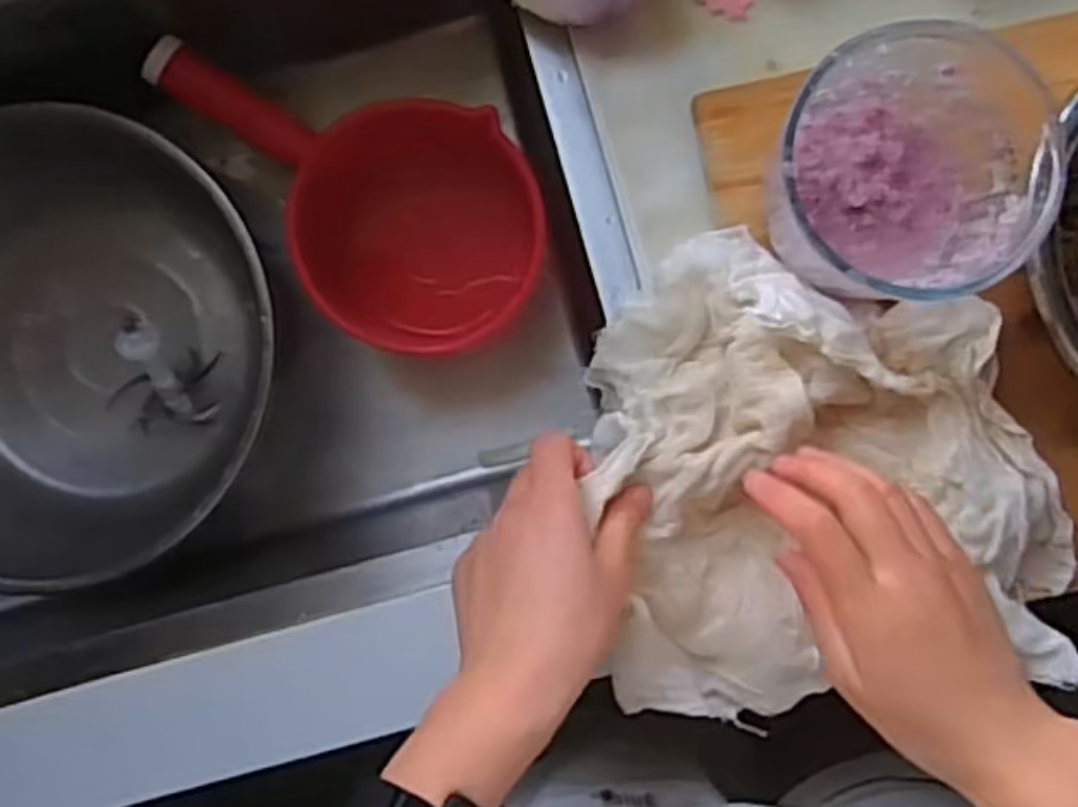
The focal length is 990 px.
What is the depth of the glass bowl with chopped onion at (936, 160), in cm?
46.2
